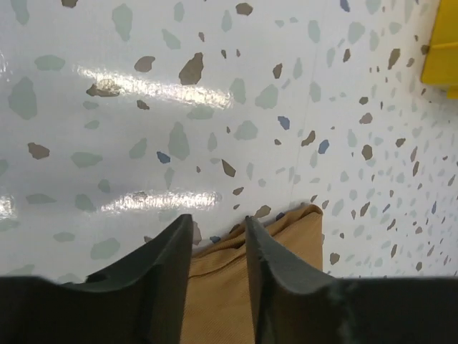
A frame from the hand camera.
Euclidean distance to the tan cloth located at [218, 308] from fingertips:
123 mm.
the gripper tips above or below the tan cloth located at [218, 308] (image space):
Above.
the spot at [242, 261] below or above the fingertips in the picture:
Below.
